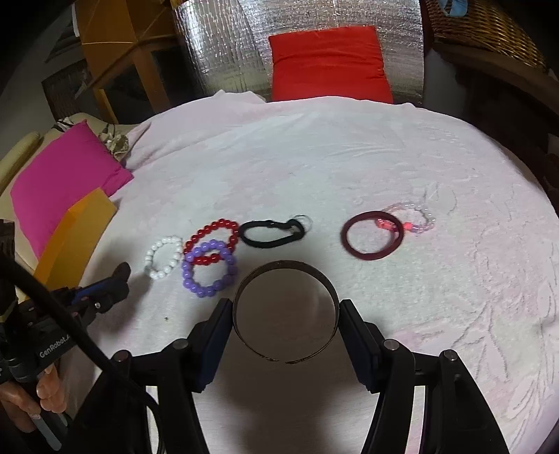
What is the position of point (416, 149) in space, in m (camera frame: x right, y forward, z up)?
(0.203, 0.258, 0.147)

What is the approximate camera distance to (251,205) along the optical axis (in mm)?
235

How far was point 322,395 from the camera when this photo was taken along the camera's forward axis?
0.111 meters

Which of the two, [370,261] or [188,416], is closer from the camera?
[188,416]

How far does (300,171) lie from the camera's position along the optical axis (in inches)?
10.06

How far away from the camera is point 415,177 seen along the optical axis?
218 millimetres

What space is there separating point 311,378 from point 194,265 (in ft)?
0.487

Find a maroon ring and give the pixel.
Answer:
[349,244]

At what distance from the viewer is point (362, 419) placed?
0.095 m

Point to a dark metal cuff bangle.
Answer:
(287, 265)

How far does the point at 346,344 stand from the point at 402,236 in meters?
0.108

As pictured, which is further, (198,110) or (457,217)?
(198,110)

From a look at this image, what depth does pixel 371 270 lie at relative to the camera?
0.159 metres

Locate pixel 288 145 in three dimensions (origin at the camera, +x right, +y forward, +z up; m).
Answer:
(0.008, 0.313, 0.160)

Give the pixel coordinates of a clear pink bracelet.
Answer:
(427, 217)

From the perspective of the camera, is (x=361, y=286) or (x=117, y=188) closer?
(x=361, y=286)

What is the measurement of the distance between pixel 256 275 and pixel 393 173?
20.9cm

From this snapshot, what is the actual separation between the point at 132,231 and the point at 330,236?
283 mm

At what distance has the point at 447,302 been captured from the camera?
129mm

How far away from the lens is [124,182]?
43.8cm
